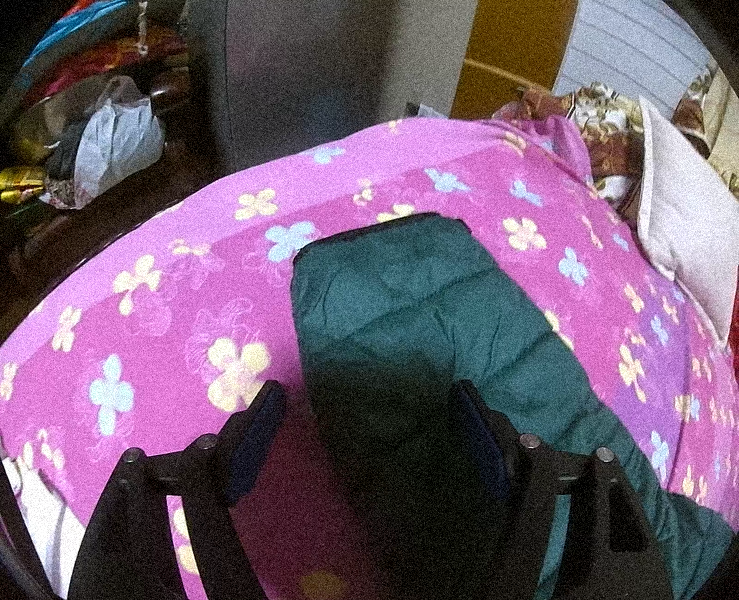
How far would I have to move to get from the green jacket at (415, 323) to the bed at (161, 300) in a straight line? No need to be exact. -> 145 millimetres
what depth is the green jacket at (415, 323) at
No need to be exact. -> 121 millimetres
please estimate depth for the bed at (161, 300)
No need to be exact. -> 137 millimetres
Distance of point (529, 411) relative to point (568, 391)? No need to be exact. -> 28 millimetres
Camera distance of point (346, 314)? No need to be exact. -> 122 millimetres
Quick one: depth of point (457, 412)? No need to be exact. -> 103 millimetres
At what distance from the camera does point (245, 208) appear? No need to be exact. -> 191 millimetres
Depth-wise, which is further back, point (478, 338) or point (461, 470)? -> point (478, 338)
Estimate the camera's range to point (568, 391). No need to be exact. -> 110 millimetres
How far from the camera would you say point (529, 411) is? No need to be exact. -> 105 millimetres
